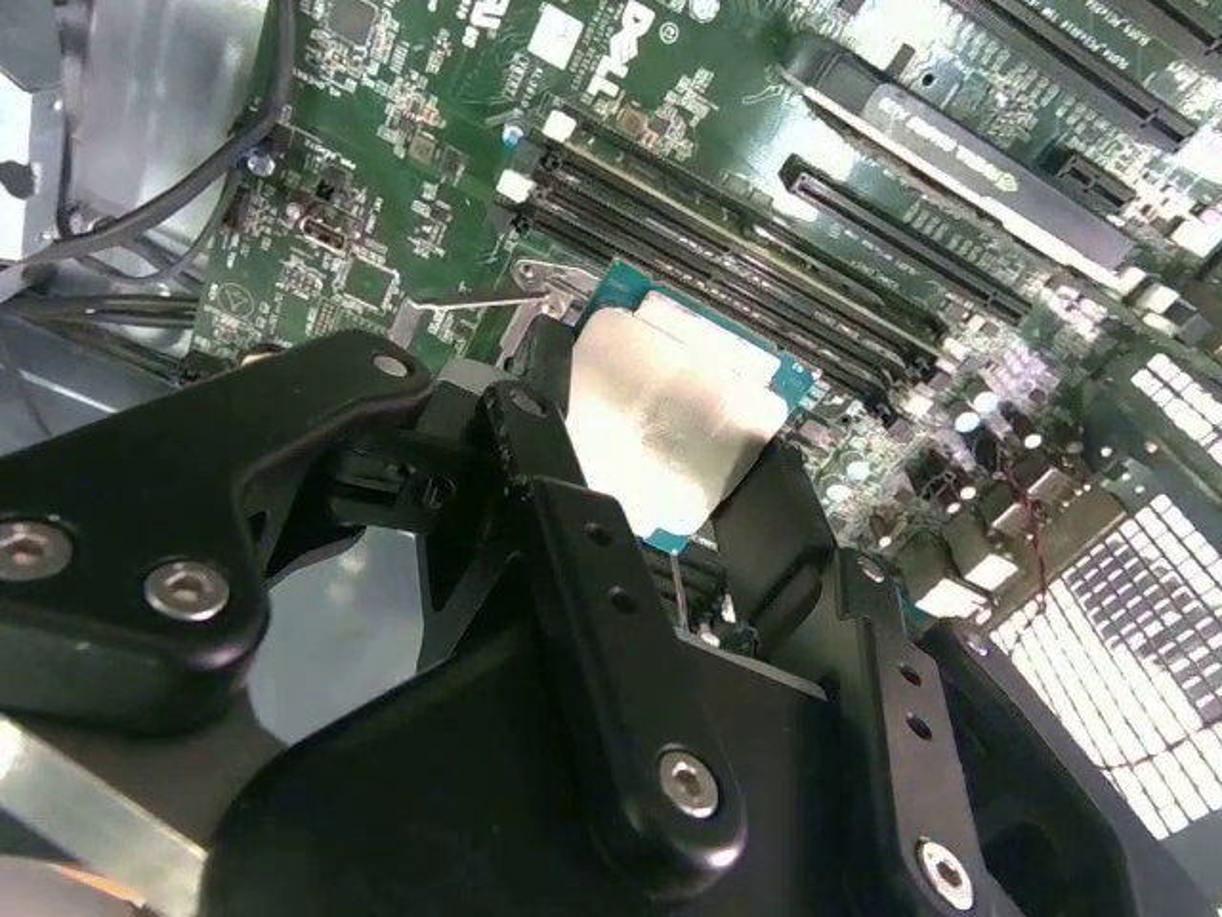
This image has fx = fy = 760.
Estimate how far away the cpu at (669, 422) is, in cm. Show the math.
True size: about 4.0 cm
Endpoints: (570, 365), (749, 469)
Apparent size = sqrt((749 - 570)^2 + (469 - 365)^2) = 207 px
Distance = focal length * true size / apparent size = 760 * 4.0 / 207 = 14.7 cm
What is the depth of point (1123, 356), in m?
0.254
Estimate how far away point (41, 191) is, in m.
0.165
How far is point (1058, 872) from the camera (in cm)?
8.7
